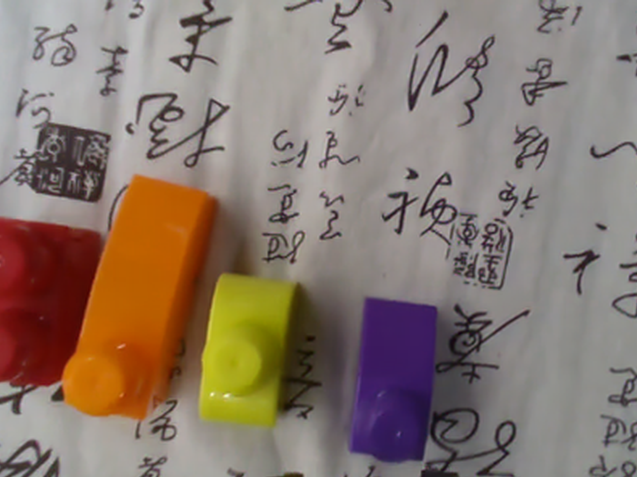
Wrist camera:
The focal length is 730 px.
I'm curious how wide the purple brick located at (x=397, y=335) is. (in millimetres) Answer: 29
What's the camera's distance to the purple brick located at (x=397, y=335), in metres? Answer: 0.297
